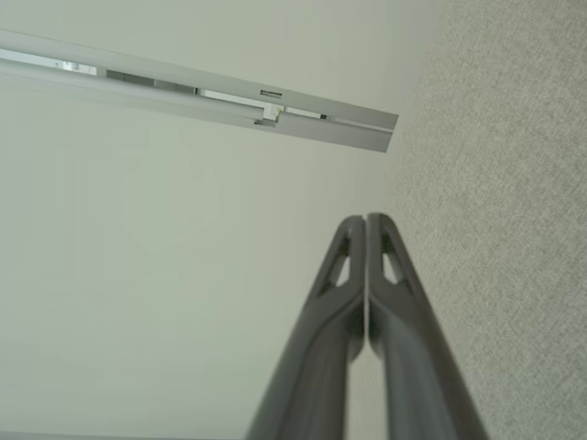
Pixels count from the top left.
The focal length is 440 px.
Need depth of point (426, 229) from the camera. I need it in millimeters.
308 millimeters

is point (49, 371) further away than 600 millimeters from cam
yep

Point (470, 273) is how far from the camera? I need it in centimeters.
24.2 centimeters

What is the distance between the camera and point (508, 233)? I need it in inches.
8.4 inches

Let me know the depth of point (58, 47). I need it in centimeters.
69.2 centimeters

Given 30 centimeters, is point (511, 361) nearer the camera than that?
yep

